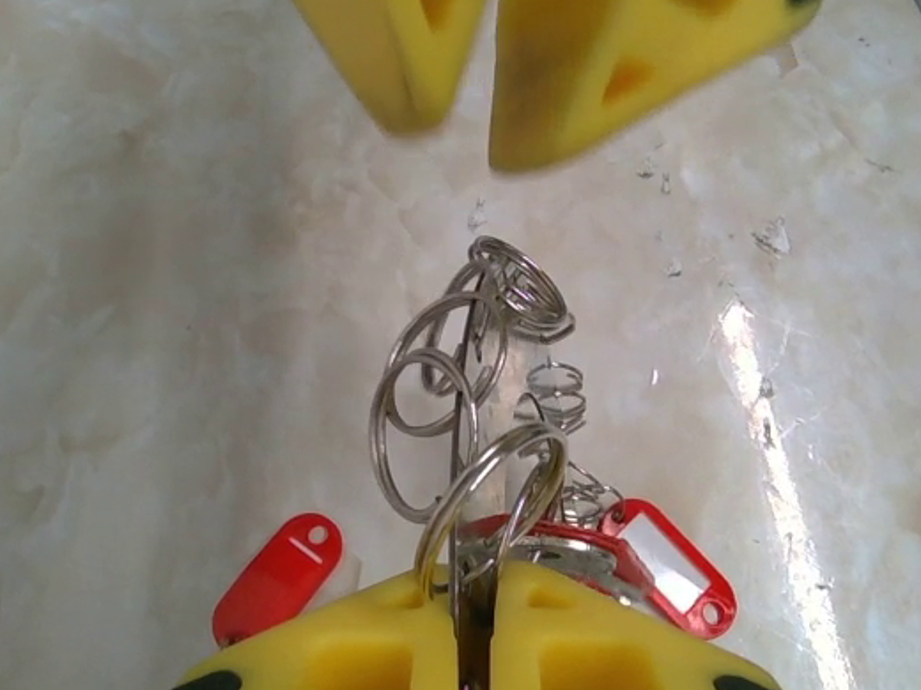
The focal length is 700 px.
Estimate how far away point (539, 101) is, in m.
0.085
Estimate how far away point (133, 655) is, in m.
0.210
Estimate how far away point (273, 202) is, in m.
0.279
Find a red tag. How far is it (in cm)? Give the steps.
Position in the image: (693, 597)
Edges: (612, 510), (725, 629)
Apparent size = √((725 - 612)² + (629 - 510)²) = 164 px
Real size ≈ 4.8 cm
Depth = focal length · real size / apparent size = 700 · 4.8 / 164 = 20.5 cm
